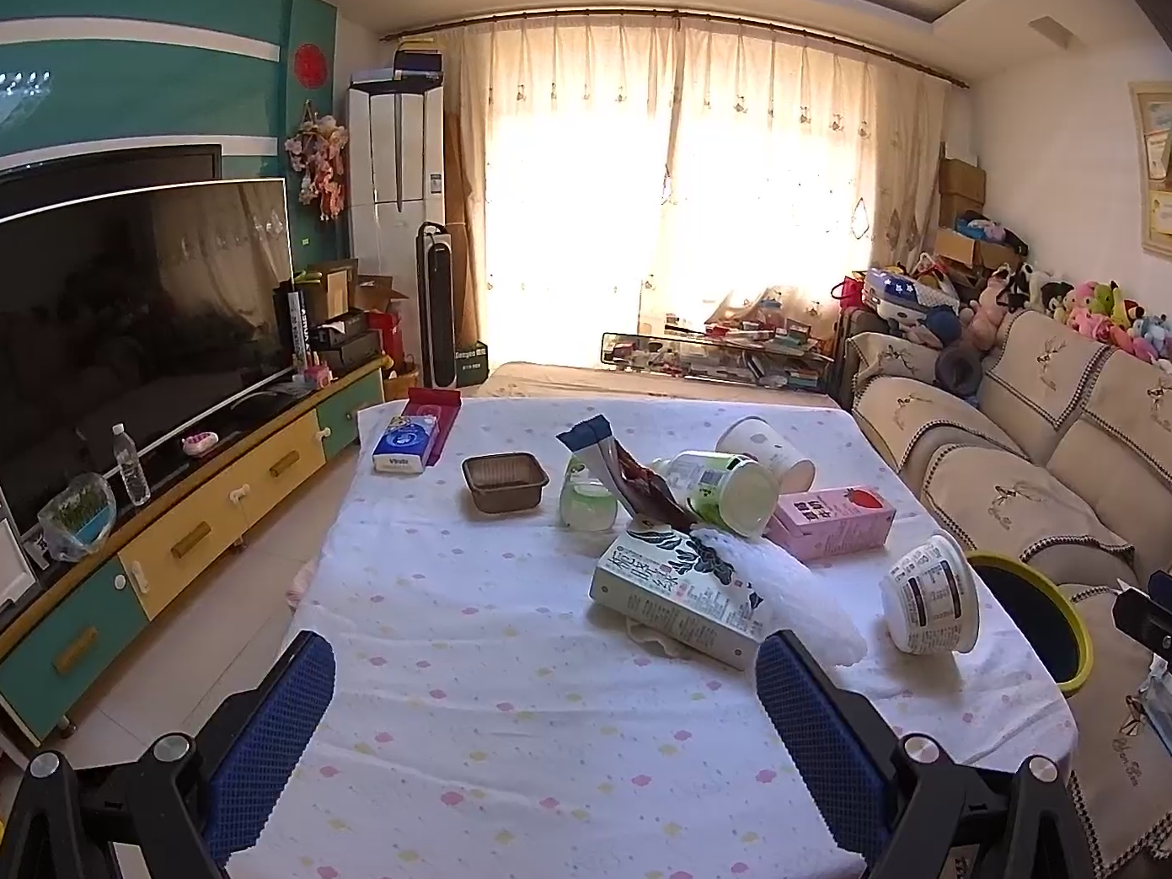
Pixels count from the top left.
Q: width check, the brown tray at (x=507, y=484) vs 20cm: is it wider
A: No.
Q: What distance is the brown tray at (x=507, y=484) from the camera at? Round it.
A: Around 48cm.
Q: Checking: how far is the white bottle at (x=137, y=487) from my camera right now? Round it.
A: Around 112cm.
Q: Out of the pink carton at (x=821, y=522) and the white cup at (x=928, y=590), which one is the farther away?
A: The pink carton.
